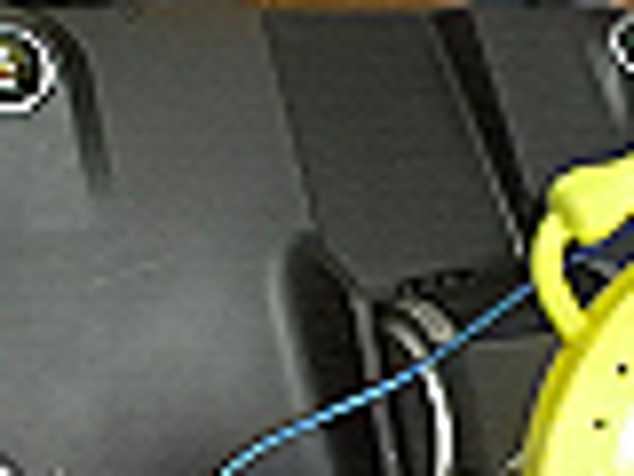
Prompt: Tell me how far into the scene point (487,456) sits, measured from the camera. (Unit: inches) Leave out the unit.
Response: 14.5

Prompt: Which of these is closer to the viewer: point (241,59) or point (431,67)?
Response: point (241,59)

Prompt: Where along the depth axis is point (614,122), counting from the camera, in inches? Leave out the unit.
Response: 24.6

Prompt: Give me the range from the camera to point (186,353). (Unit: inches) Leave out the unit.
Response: 17.2

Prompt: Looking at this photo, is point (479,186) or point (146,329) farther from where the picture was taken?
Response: point (479,186)

